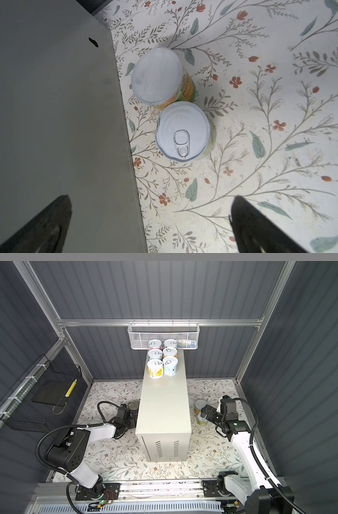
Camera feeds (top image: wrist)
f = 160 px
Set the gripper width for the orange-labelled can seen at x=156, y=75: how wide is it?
74 mm.

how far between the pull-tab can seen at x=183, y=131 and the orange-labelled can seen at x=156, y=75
78 mm.

